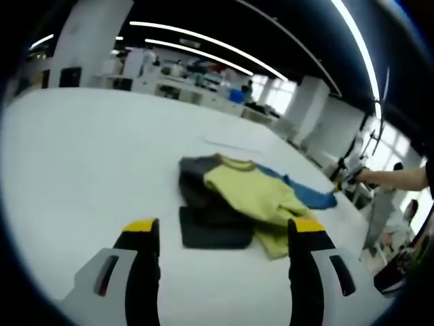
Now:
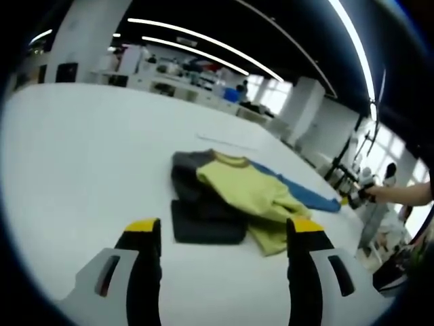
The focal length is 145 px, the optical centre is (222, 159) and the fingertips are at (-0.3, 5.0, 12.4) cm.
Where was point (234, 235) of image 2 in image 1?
[241, 239]
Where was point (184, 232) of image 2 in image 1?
[191, 238]
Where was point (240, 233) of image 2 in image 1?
[246, 237]
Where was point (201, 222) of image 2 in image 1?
[207, 227]
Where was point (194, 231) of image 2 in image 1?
[201, 237]
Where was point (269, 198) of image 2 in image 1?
[275, 203]
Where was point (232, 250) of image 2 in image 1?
[237, 254]
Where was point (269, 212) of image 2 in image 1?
[275, 218]
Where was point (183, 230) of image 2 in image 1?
[191, 235]
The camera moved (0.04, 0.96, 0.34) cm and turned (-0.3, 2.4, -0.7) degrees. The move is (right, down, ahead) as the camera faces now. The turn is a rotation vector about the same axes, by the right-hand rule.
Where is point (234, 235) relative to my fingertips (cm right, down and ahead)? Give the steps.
Match in image 1: (241, 239)
Lens distortion: too large to triangulate
Depth by eye ≈ 18.6 cm
Right of the camera ≈ 1.8 cm
Down from the camera ≈ 10.9 cm
Offset = (right, down, depth) − fingertips = (1.8, 10.9, 18.6) − (-0.3, 5.0, 12.4) = (2.1, 5.9, 6.2) cm
Between the fingers? no
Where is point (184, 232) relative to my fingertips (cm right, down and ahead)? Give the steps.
Match in image 1: (191, 238)
Lens distortion: too large to triangulate
Depth by eye ≈ 16.4 cm
Right of the camera ≈ -5.0 cm
Down from the camera ≈ 9.4 cm
Offset = (right, down, depth) − fingertips = (-5.0, 9.4, 16.4) − (-0.3, 5.0, 12.4) = (-4.7, 4.4, 4.0) cm
Between the fingers? no
